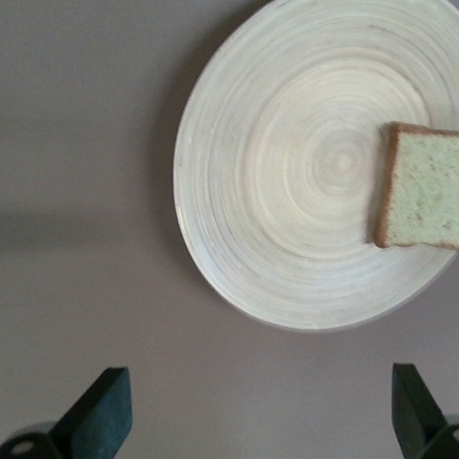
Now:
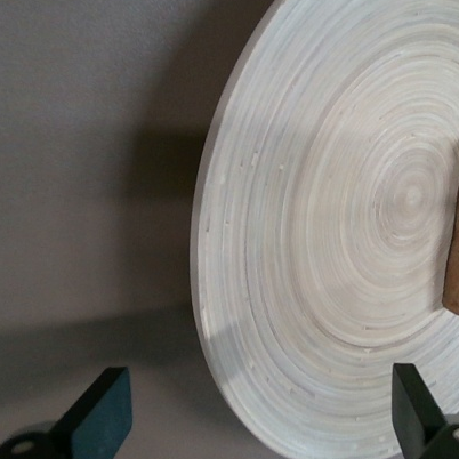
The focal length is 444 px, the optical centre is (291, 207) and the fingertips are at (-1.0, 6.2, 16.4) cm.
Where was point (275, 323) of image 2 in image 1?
[231, 226]
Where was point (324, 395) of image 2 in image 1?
[267, 279]
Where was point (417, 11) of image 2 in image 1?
[331, 41]
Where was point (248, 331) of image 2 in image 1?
[210, 226]
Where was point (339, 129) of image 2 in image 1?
[278, 114]
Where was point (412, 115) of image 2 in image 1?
[339, 106]
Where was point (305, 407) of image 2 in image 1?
[251, 281]
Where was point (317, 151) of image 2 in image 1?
[261, 127]
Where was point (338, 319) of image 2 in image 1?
[282, 234]
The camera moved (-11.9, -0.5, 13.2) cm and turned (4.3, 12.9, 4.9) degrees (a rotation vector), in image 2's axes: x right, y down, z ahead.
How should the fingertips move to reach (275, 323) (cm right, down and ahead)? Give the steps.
Same point in image 1: (231, 226)
Lens distortion: small
Without the rotation = (231, 226) rotated by (-4.3, -12.9, -4.9) degrees = (127, 272)
Parallax in x = 127 - 275 = -148 px
Pixels from centre = 127 - 291 = -164 px
Depth = (focal length * move right - pixels from centre * move ahead) / parallax = (444 * (-11.9) - (-164) * 13.2) / (-148) = (-5283.6 - (-2164.8)) / (-148) = -3118.8 / (-148) = 21.1 cm
Right of the camera = (x - centre x) * depth / focal length = (275 - 291) * 21.1 / 444 = -0.8 cm
Down from the camera = (y - centre y) * depth / focal length = (323 - 207) * 21.1 / 444 = 5.5 cm
From the fingertips = (right, down, depth) - fingertips = (-0.8, 5.5, 21.1) - (-1.0, 6.2, 16.4) = (0.2, -0.7, 4.7) cm
Is that point where the fingertips would close? no
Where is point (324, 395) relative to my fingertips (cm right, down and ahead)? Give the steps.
Same point in image 1: (267, 279)
Lens distortion: small
Without the rotation = (267, 279) rotated by (-4.3, -12.9, -4.9) degrees = (171, 323)
Parallax in x = 171 - 324 = -153 px
Pixels from centre = 171 - 291 = -120 px
Depth = (focal length * move right - pixels from centre * move ahead) / parallax = (444 * (-11.9) - (-120) * 13.2) / (-153) = (-5283.6 - (-1584)) / (-153) = -3699.6 / (-153) = 24.2 cm
Right of the camera ≈ 1.8 cm
Down from the camera ≈ 10.4 cm
From the fingertips = (right, down, depth) - fingertips = (1.8, 10.4, 24.2) - (-1.0, 6.2, 16.4) = (2.8, 4.2, 7.8) cm
Is that point where the fingertips would close? no
